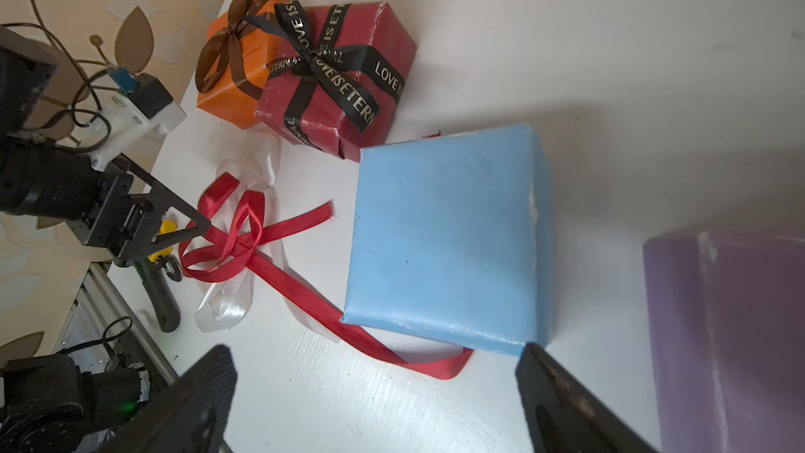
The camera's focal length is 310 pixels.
- Viewing this photo on a small screen that starts at the top and scrolls down, which of the red ribbon located at x=236, y=245 or the black ribbon located at x=322, y=60 comes into view first?
- the black ribbon
- Were the photo printed and hung upside down on a wall, which of the red ribbon located at x=236, y=245 or the black ribbon located at x=322, y=60 would be seen nearer the ceiling?
- the red ribbon
- If you faced the camera, which of your ears, right or left, would be farther from the red ribbon located at x=236, y=245?
- left
- Would pushing the black ribbon located at x=322, y=60 toward the gripper mean moving it leftward in the camera's view?
- no
